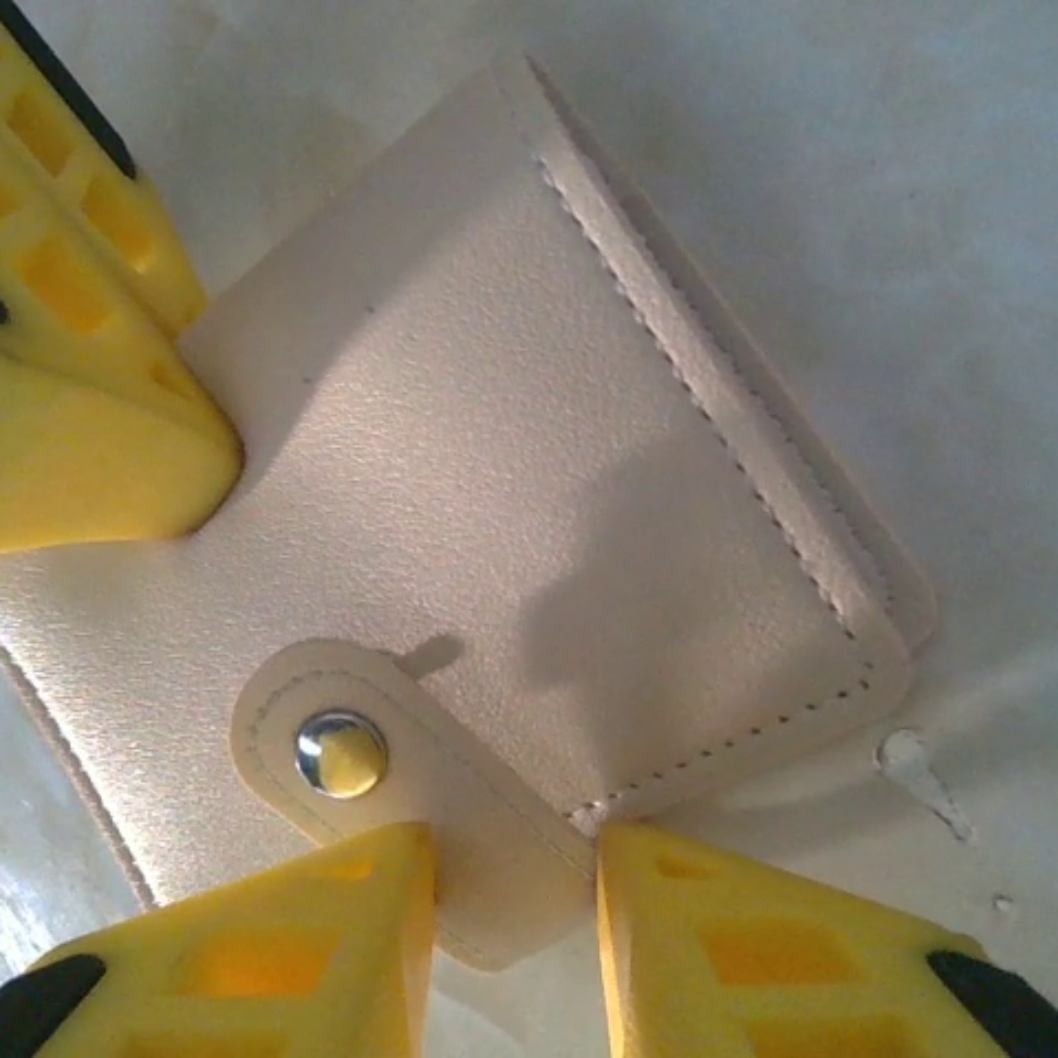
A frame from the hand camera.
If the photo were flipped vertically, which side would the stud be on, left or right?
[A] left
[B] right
[A] left
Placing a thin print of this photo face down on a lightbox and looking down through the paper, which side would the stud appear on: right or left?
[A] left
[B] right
[B] right
